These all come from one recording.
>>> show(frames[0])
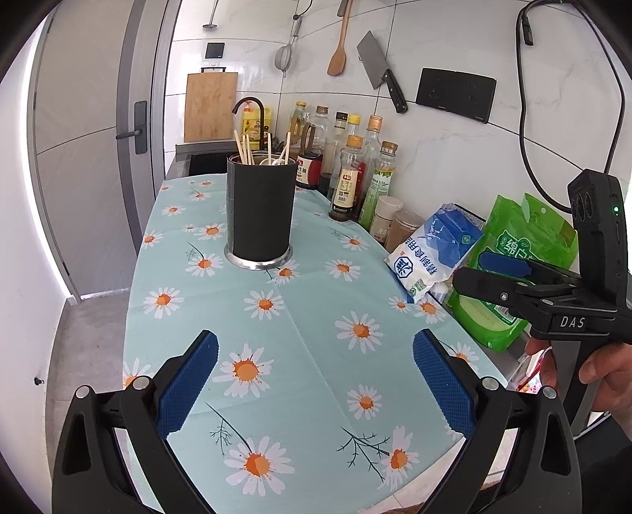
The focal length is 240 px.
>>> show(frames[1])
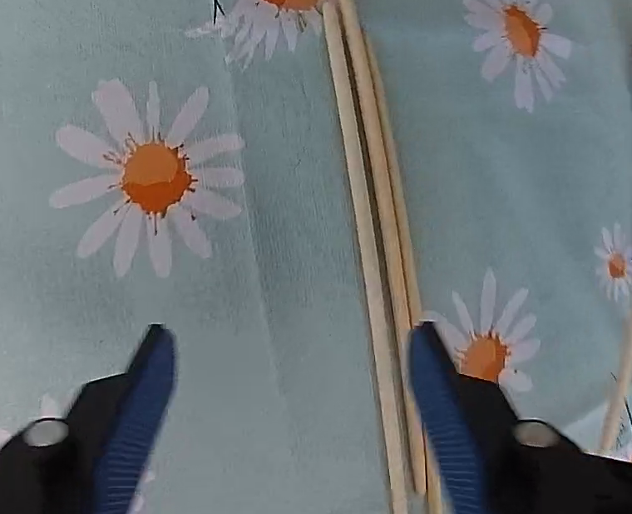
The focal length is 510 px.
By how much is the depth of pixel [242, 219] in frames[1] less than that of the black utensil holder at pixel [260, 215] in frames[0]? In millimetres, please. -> 189 mm
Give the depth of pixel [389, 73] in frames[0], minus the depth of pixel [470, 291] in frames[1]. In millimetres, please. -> 236 mm
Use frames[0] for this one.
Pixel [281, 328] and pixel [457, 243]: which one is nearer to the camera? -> pixel [281, 328]
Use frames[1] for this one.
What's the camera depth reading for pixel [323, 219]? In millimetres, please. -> 155 mm
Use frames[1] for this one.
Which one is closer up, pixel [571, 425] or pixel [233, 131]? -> pixel [233, 131]
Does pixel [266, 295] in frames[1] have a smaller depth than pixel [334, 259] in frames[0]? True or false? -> true
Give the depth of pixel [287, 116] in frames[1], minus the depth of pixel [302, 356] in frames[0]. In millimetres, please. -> -117 mm
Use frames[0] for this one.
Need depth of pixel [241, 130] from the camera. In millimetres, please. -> 1067 mm
